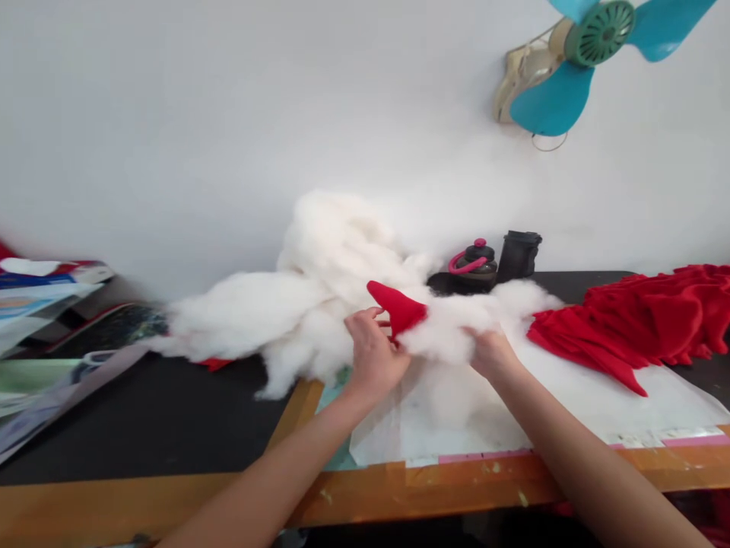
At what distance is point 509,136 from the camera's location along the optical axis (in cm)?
45.6

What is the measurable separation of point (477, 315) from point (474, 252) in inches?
14.47

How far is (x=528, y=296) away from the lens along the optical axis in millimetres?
427

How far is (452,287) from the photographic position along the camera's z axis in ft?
2.220

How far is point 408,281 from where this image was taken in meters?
0.443

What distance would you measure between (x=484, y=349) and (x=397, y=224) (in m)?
0.449

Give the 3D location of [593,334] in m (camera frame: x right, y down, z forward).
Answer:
(0.390, 0.139, 0.335)

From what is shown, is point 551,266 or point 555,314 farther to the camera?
point 551,266

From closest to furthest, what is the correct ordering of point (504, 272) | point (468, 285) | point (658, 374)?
point (658, 374) → point (504, 272) → point (468, 285)

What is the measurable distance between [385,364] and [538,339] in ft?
0.983

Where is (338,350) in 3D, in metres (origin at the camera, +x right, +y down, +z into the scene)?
(-0.038, 0.159, 0.395)

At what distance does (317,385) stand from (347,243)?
0.306 meters

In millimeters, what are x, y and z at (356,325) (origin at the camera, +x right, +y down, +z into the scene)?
(-9, 89, 321)

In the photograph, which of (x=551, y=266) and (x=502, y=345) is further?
(x=551, y=266)

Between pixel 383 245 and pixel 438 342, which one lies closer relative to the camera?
pixel 438 342

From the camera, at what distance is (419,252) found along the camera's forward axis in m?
0.649

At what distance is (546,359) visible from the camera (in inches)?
13.92

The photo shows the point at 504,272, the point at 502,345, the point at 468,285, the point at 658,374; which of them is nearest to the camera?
the point at 502,345

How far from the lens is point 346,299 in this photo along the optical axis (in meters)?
0.444

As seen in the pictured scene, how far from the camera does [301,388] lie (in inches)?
15.27

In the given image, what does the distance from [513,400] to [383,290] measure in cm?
23.3

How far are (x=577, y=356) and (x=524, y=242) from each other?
1.102 feet

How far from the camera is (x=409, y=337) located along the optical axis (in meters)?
0.285
